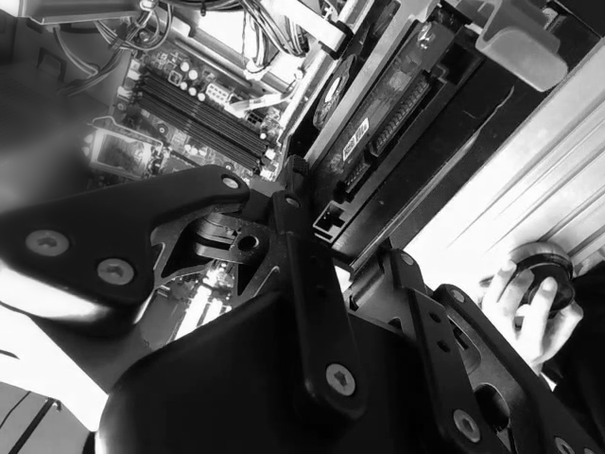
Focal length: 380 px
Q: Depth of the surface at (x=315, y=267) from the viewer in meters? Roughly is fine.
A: 0.09 meters
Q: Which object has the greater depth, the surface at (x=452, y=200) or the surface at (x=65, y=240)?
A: The surface at (x=452, y=200)
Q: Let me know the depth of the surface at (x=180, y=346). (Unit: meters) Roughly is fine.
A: 0.06 meters
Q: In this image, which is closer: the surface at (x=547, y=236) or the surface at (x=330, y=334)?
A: The surface at (x=330, y=334)
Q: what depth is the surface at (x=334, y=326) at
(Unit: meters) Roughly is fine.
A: 0.08 meters
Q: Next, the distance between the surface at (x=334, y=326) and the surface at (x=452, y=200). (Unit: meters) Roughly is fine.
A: 0.36 meters
